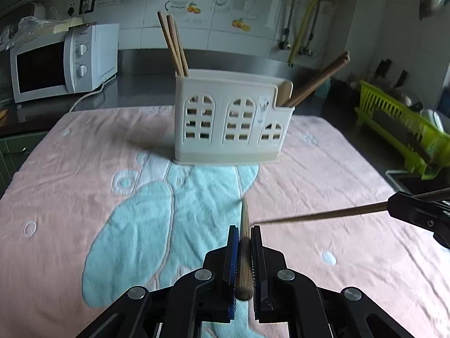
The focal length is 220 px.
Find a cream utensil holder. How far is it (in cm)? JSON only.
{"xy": [232, 126], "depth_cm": 32.6}
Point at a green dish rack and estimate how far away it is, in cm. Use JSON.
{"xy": [409, 129], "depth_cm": 56.0}
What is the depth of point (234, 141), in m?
0.346
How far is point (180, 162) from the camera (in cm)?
34.7
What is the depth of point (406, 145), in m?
0.575
